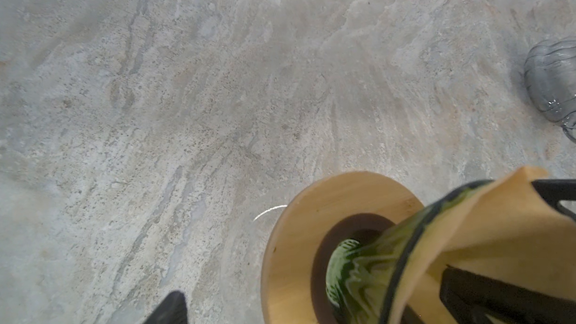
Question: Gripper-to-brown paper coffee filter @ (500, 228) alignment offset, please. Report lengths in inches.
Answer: 3.0 inches right; 0.3 inches up.

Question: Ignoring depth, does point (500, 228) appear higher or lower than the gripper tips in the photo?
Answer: Higher.

